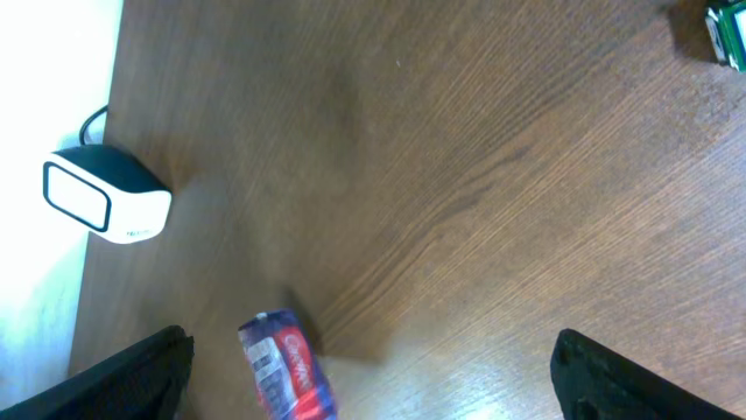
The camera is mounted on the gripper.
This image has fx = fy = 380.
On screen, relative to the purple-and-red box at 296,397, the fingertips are higher.
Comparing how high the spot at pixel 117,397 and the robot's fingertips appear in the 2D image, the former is lower.
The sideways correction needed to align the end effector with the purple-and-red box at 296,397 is 0.07 metres to the left.
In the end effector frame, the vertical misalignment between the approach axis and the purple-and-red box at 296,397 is 0.23 metres down.
